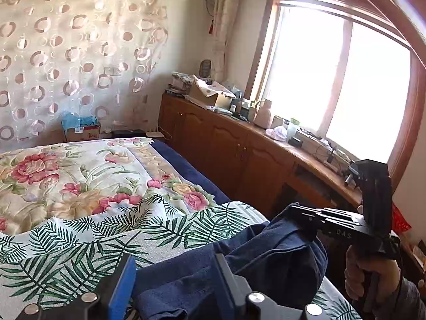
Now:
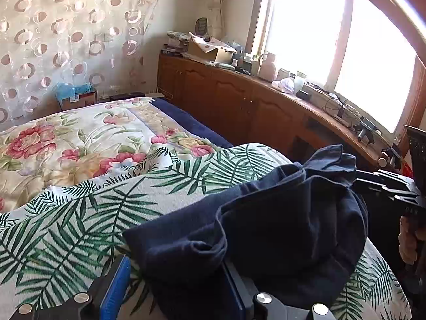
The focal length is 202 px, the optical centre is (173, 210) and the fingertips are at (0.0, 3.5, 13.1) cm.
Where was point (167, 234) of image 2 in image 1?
[155, 280]
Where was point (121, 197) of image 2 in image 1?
[121, 246]
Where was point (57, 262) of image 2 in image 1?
[72, 291]
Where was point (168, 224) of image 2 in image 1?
[156, 271]
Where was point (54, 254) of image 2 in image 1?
[69, 284]
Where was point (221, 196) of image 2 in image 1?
[198, 252]
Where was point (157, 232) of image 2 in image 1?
[147, 278]
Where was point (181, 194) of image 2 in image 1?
[167, 248]
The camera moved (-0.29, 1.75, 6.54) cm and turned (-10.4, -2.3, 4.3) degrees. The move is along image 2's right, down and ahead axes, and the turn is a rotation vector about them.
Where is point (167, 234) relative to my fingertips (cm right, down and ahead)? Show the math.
Match in image 1: (155, 280)
Lens distortion: small
Without the rotation = (155, 280) rotated by (10.4, 2.3, -4.3) degrees = (167, 242)
Shift in y = 242 - 234 = 8 px, too small to triangulate
Depth by eye ≈ 15.2 cm
Right of the camera = (x - centre x) × depth / focal length = (167 - 173) × 15.2 / 202 = -0.5 cm
Down from the camera = (y - centre y) × depth / focal length = (234 - 210) × 15.2 / 202 = 1.8 cm
From the fingertips = (right, down, depth) - fingertips = (-0.5, 1.8, 15.2) - (0.0, 3.5, 13.1) = (-0.5, -1.7, 2.1) cm
Between the fingers? no
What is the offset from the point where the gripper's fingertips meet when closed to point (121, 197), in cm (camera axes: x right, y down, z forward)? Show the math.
Match in image 1: (121, 246)
Lens distortion: too large to triangulate
Depth by eye ≈ 19.8 cm
Right of the camera = (x - centre x) × depth / focal length = (121 - 173) × 19.8 / 202 = -5.1 cm
Down from the camera = (y - centre y) × depth / focal length = (197 - 210) × 19.8 / 202 = -1.3 cm
From the fingertips = (right, down, depth) - fingertips = (-5.1, -1.3, 19.8) - (0.0, 3.5, 13.1) = (-5.1, -4.8, 6.7) cm
Between the fingers? no
